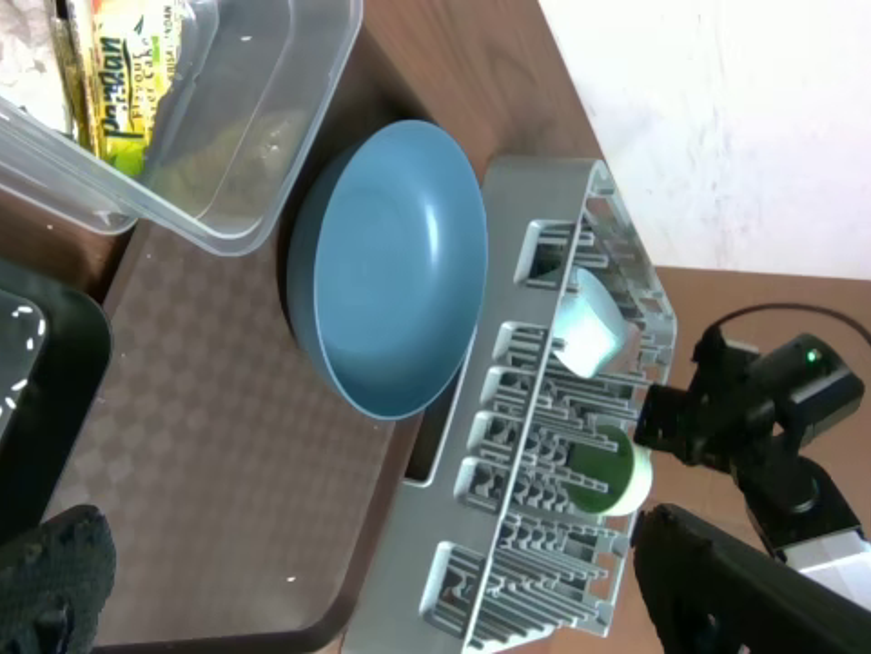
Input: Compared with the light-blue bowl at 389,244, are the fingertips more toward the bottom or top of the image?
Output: bottom
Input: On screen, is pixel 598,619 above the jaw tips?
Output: no
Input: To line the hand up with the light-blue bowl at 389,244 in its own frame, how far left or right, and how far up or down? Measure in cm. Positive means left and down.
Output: (-1.4, 6.8)
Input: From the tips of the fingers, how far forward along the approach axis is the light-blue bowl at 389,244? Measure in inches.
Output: 14.2
